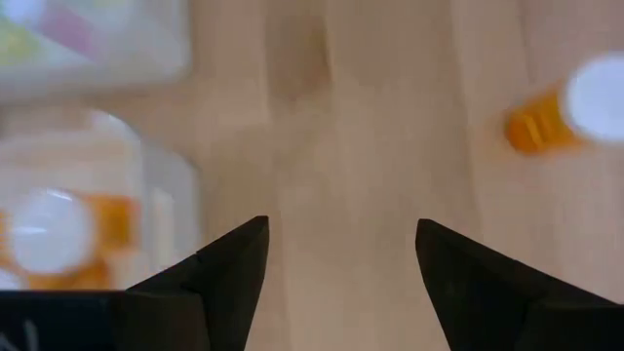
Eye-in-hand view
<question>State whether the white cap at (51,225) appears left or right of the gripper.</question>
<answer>Left</answer>
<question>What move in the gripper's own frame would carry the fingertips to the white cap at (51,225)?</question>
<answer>Left 15.0 cm, down 2.5 cm, forward 5.0 cm</answer>
